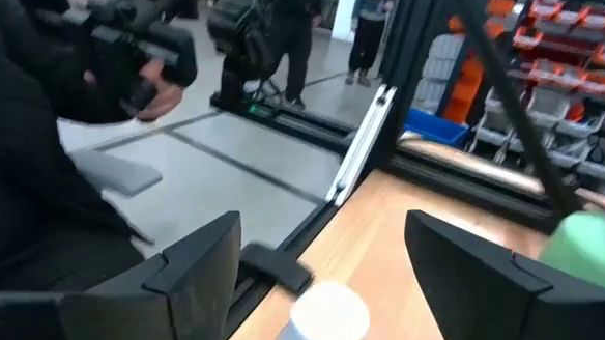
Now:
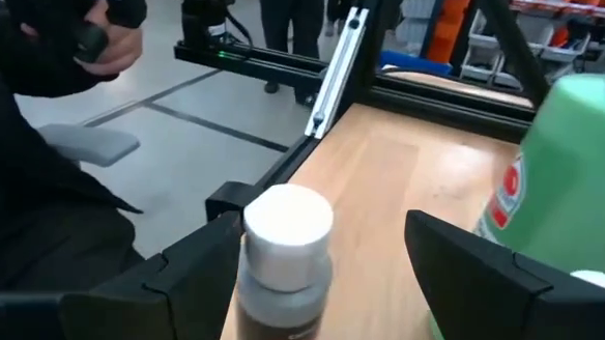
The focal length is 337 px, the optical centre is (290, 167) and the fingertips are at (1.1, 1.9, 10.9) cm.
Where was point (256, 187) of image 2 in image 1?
[276, 251]
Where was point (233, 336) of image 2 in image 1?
out of view
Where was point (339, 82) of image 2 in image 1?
[363, 153]
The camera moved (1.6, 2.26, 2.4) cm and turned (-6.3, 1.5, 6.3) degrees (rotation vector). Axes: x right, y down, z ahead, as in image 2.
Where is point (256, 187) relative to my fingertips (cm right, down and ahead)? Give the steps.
Same point in image 1: (276, 251)
Lens distortion: small
Corrected for the turn = (276, 251) rotated by (6.3, -1.5, -6.3) degrees = (275, 214)
Disparity in y = 214 - 187 = 27 px
Pixels from centre = 214 - 167 = 47 px
Depth = (focal length * move down - pixels from centre * move ahead) / disparity = (337 * 2.26 - 47 * 2.4) / 27 = (761.62 - 112.8) / 27 = 648.82 / 27 = 24.0 cm
Right of the camera = (x - centre x) * depth / focal length = (256 - 290) * 24.0 / 337 = -2.4 cm
Down from the camera = (y - centre y) * depth / focal length = (187 - 167) * 24.0 / 337 = 1.4 cm
From the fingertips = (right, down, depth) - fingertips = (-2.4, 1.4, 24.0) - (1.1, 1.9, 10.9) = (-3.5, -0.5, 13.1) cm
Is that point where the fingertips would close? no
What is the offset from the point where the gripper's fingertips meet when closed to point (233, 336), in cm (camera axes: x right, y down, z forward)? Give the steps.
Same point in image 1: out of view, so can't triangulate
Depth ~ 16.3 cm
Right of the camera = (x - centre x) * depth / focal length = (233 - 290) * 16.3 / 337 = -2.8 cm
Down from the camera = (y - centre y) * depth / focal length = (336 - 167) * 16.3 / 337 = 8.2 cm
From the fingertips = (right, down, depth) - fingertips = (-2.8, 8.2, 16.3) - (1.1, 1.9, 10.9) = (-3.9, 6.3, 5.4) cm
Is that point where the fingertips would close? no
